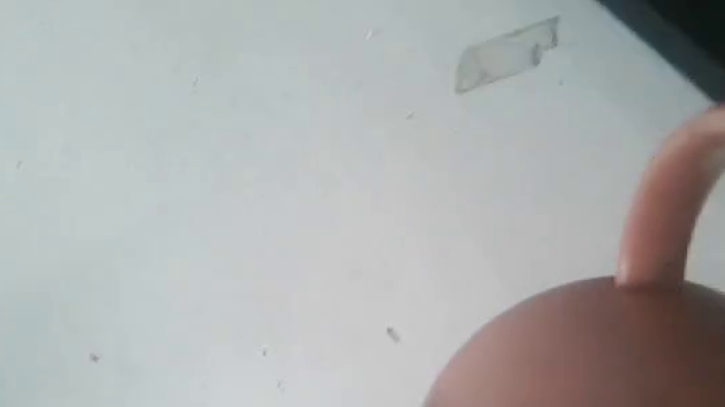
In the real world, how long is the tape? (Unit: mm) 48 mm
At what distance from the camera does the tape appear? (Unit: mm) 303 mm
